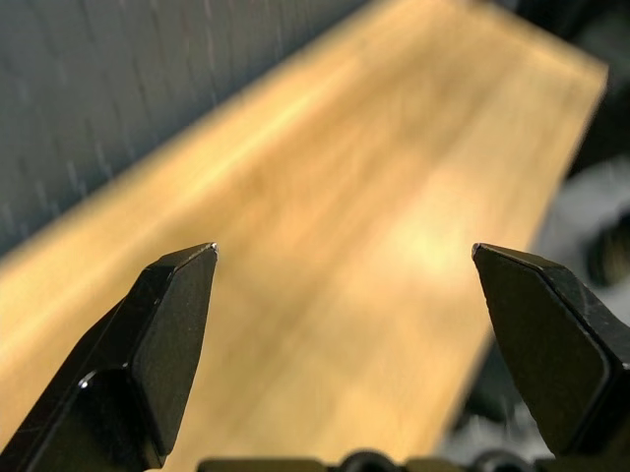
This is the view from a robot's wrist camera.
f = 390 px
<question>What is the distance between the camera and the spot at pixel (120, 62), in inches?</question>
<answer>10.1 inches</answer>
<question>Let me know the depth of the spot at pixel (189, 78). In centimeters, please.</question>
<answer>31.6 centimeters</answer>
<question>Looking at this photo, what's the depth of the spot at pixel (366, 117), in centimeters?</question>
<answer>38.0 centimeters</answer>
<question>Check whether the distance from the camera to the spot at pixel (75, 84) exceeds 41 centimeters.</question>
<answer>nope</answer>
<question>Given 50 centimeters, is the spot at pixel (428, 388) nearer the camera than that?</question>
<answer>yep</answer>
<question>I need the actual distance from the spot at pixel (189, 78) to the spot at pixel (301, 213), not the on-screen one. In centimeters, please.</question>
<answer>14.5 centimeters</answer>
